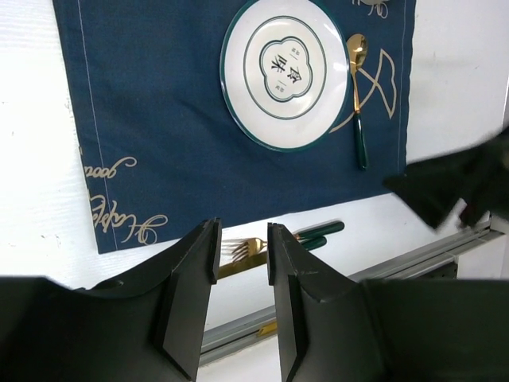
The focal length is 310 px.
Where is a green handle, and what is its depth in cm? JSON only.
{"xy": [363, 162], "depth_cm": 46.0}
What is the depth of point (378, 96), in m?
0.455
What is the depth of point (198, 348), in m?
0.115
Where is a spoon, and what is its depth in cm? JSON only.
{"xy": [355, 44], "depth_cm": 41.2}
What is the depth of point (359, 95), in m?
0.437
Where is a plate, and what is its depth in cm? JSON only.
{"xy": [285, 67], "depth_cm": 37.4}
